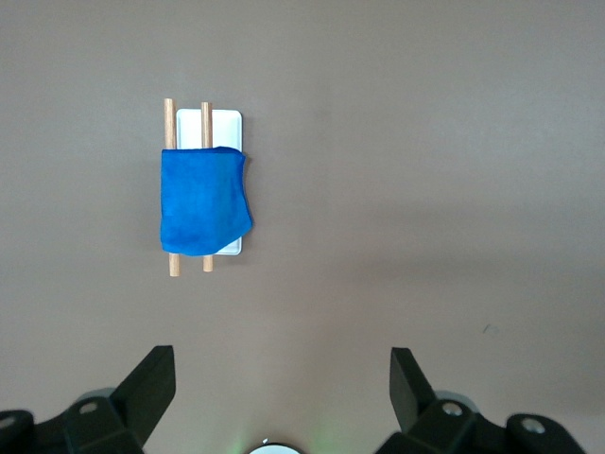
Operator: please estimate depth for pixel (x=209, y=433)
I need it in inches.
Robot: Somewhere near 27.5 inches.
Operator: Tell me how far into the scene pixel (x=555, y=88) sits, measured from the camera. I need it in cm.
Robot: Close to 58.5 centimeters.
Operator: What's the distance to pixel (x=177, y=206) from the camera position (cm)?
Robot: That's 49.8 centimeters.
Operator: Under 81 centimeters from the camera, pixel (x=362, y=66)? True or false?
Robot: True
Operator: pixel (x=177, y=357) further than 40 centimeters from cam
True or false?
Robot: True
